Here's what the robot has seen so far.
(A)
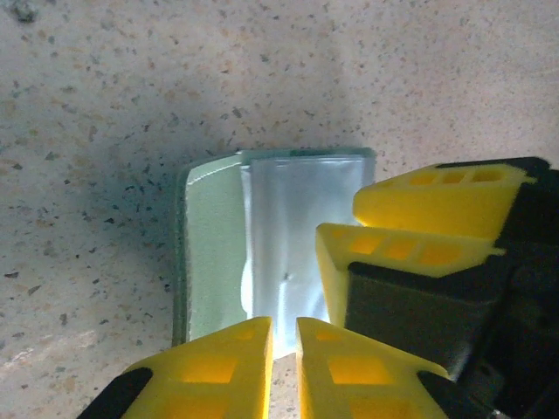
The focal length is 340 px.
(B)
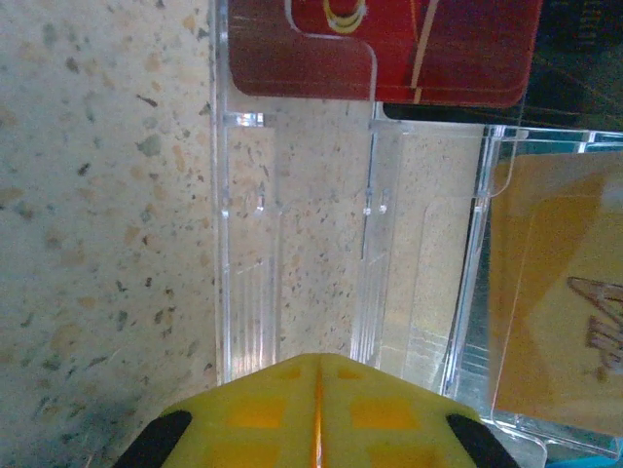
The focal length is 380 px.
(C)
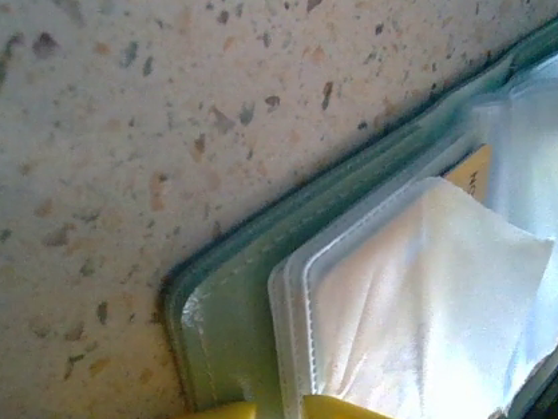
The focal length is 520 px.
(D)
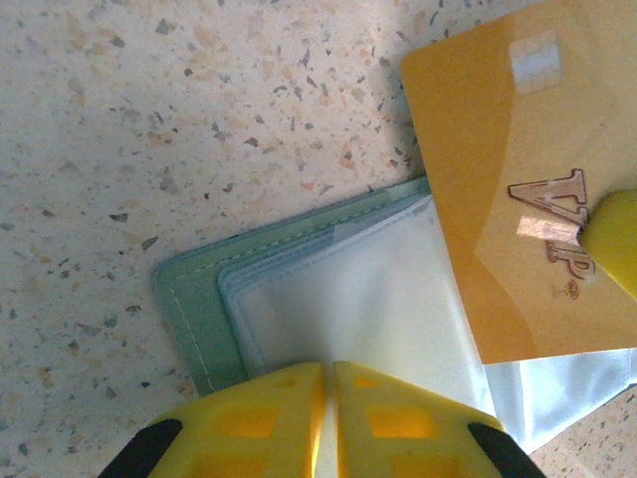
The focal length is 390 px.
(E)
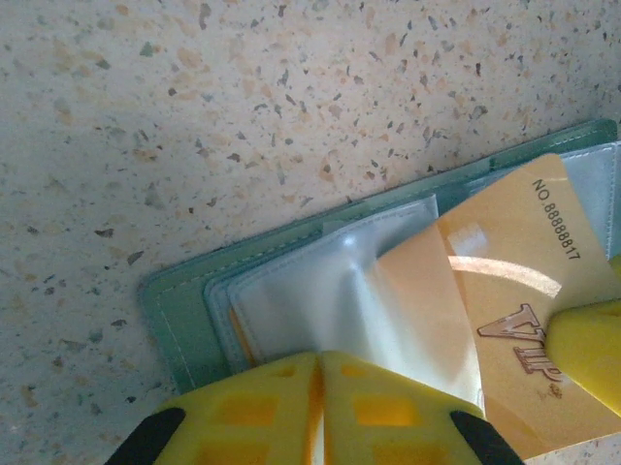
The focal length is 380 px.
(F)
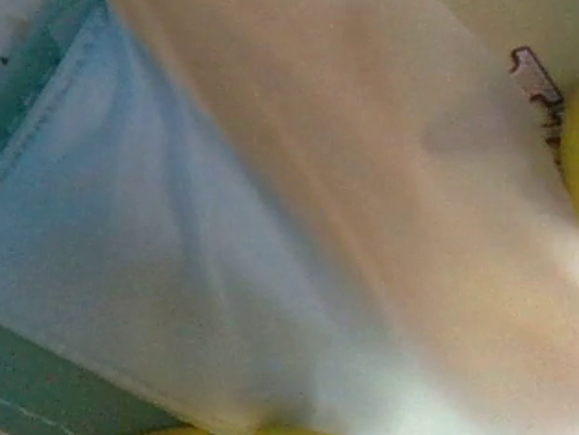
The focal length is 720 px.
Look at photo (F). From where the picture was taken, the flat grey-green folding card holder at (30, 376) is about 0.08 m away.
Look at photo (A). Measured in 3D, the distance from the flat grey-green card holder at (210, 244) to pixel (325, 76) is 0.10 m.
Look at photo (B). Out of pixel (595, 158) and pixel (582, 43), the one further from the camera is pixel (595, 158).
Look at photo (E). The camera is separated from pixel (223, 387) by 0.07 m.
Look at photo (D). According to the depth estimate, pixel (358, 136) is 0.09 m from the camera.
